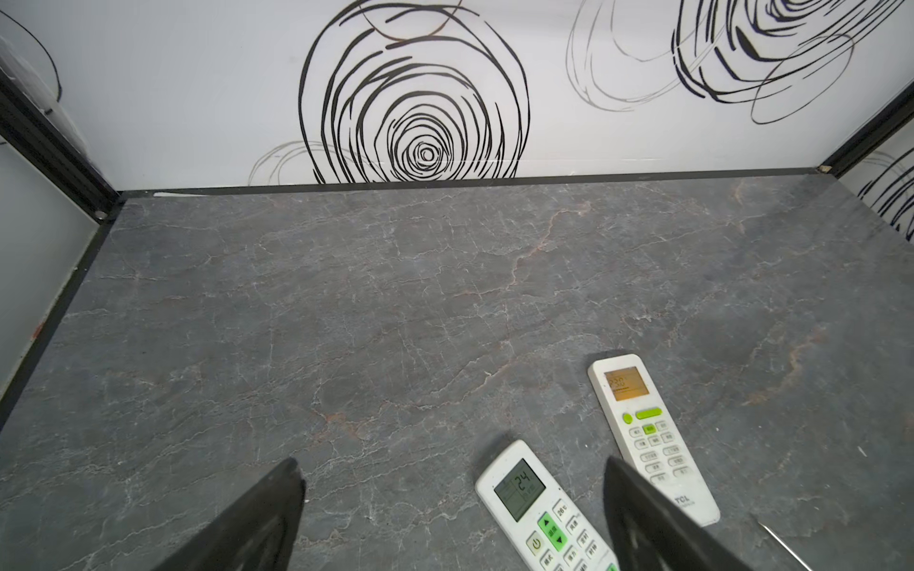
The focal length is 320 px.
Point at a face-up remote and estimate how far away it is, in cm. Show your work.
Location: (547, 528)
Opposite edges: (514, 547), (571, 501)
Size in the image = sqrt((571 - 514)^2 + (547 - 501)^2) = 73 px
Physical size ≈ 5.6 cm
Distance = focal length * physical size / size in the image = 320 * 5.6 / 73 = 24.5 cm
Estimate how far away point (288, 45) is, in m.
0.352
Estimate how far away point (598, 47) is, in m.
0.399
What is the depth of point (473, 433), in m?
0.291
